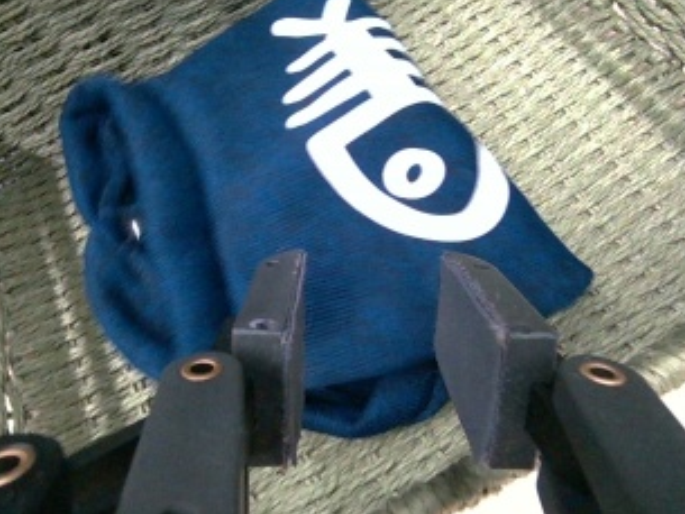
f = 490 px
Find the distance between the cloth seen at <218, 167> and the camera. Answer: It's about 8.0 inches away.
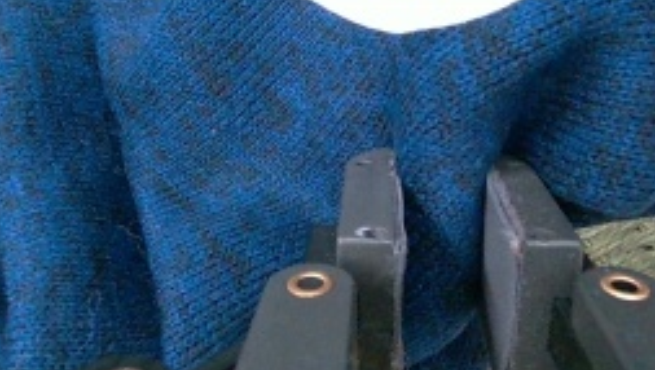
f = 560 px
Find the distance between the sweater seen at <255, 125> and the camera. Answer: It's about 5.1 inches away.
